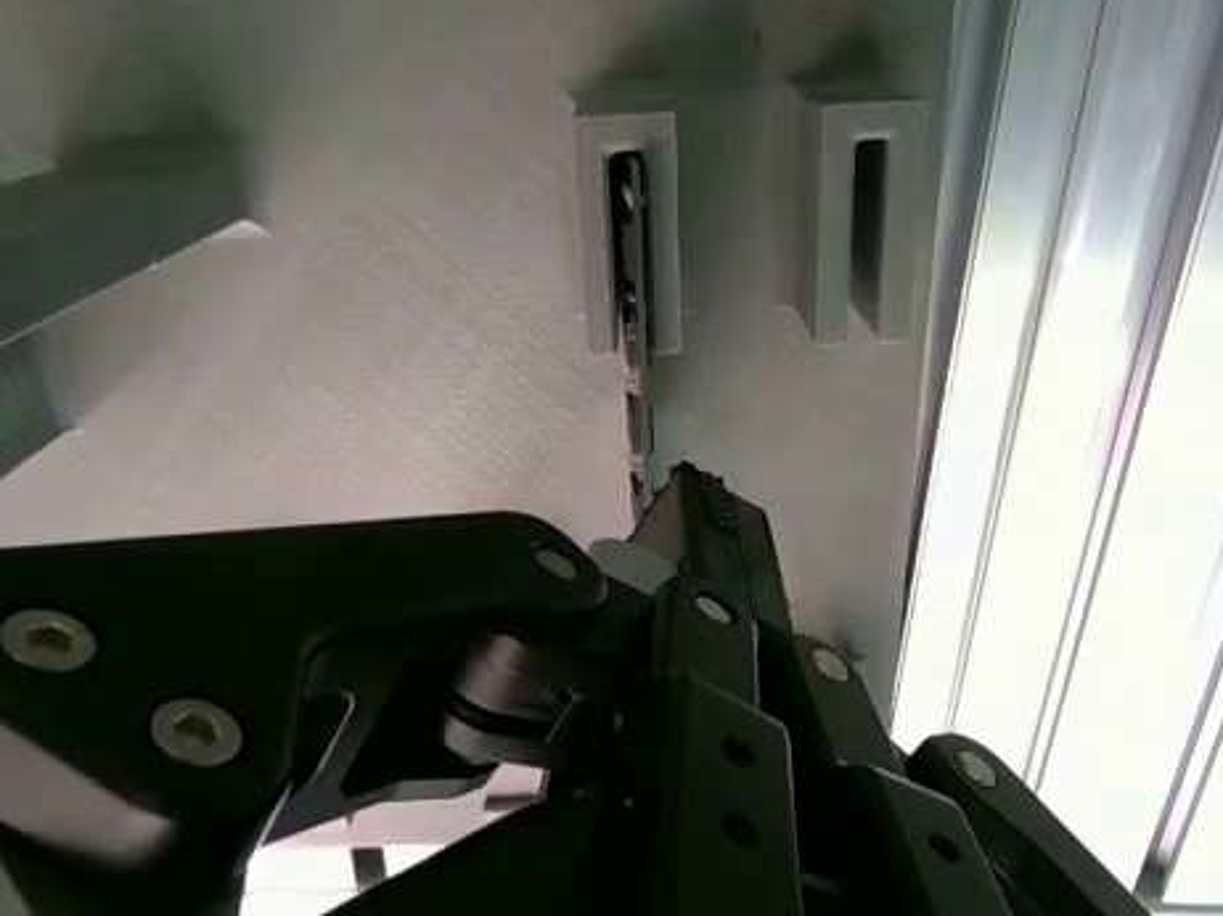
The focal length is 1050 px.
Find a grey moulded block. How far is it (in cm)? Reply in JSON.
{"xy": [861, 141], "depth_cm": 15.6}
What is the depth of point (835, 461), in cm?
20.1
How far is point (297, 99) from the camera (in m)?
0.170
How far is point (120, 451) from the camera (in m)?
0.200
